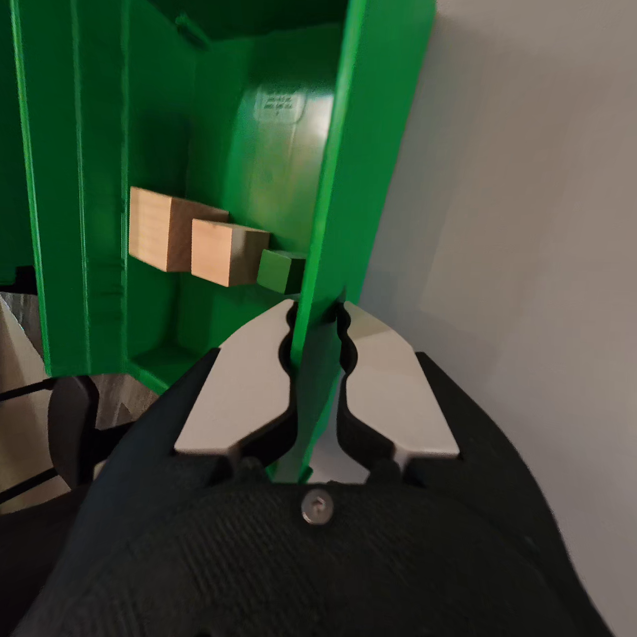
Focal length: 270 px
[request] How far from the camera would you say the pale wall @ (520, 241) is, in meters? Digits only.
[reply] 0.14
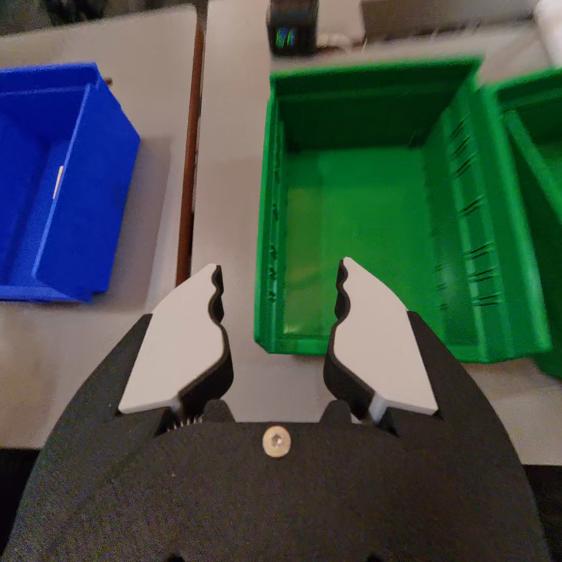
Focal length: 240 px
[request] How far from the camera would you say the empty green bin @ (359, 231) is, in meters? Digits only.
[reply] 0.31
